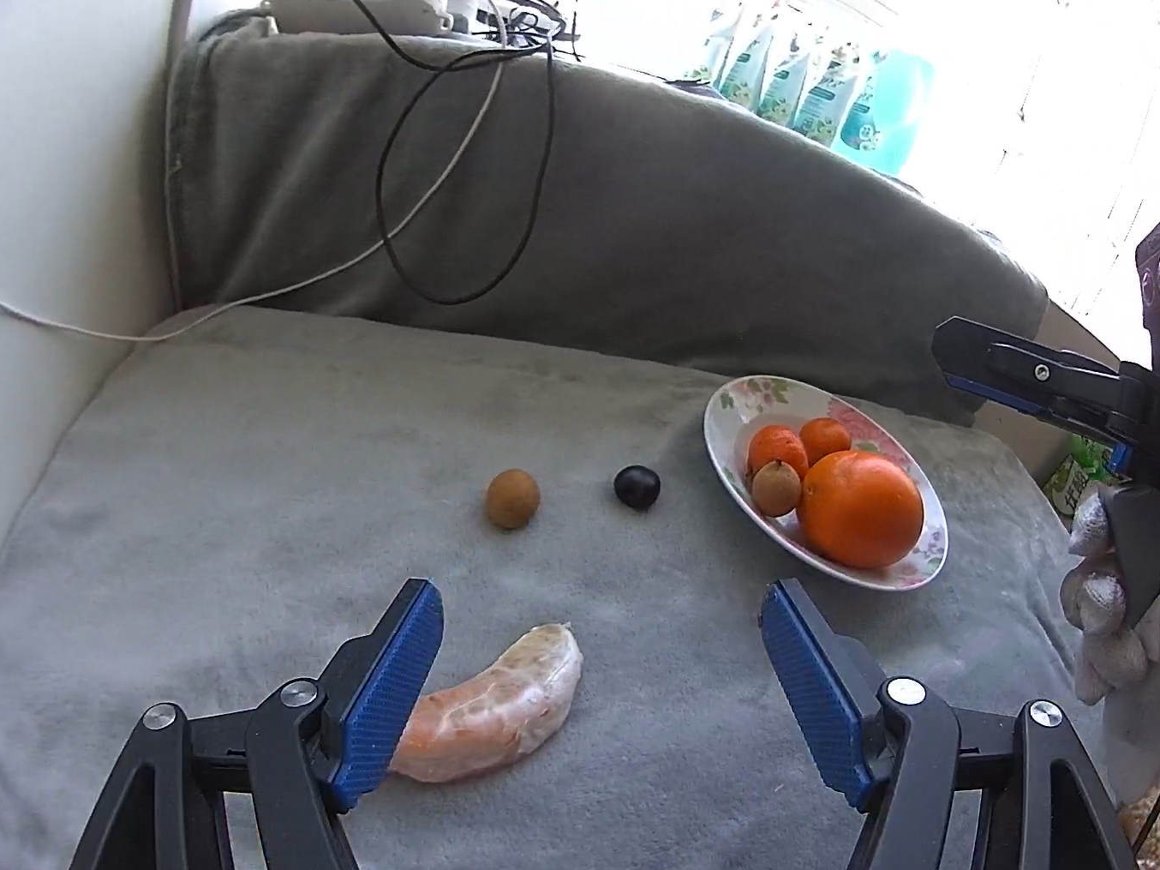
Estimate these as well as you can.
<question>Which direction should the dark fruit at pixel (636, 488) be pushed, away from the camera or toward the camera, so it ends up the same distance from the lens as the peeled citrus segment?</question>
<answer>toward the camera</answer>
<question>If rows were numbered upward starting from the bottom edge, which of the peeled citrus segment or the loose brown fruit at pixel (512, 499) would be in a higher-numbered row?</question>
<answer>the loose brown fruit</answer>
